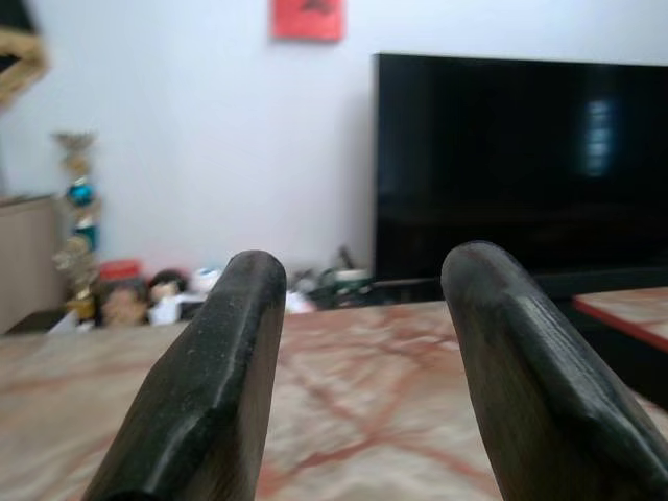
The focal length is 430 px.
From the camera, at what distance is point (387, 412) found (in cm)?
43.0

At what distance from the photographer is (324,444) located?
38.3cm

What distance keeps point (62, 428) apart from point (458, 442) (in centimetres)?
39.1

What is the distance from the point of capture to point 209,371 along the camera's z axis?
59 mm

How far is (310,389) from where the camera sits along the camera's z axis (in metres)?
0.475

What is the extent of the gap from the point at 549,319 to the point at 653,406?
1.617 ft

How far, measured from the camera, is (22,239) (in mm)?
942

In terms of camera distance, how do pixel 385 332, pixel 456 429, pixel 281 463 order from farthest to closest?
pixel 385 332 → pixel 456 429 → pixel 281 463

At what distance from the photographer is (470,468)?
13.82 inches

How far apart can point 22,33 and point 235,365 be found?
132.0 cm

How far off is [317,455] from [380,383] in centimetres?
13.7

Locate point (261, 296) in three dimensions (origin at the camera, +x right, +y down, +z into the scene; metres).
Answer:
(-0.015, 0.009, 0.079)

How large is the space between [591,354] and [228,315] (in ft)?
0.189

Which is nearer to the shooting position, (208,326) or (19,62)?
(208,326)

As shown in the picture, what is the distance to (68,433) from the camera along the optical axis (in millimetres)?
404

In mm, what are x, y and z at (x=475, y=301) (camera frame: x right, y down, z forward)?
(28, 11, 84)

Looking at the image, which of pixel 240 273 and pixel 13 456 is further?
pixel 13 456

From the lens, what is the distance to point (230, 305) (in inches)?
2.91

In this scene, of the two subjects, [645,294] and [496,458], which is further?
[645,294]

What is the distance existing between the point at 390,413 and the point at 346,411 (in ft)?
0.153

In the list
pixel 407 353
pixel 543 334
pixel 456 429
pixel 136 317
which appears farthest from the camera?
pixel 136 317

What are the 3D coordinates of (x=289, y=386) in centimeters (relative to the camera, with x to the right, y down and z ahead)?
(-5.6, 16.2, 48.0)

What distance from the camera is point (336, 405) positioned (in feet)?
1.453
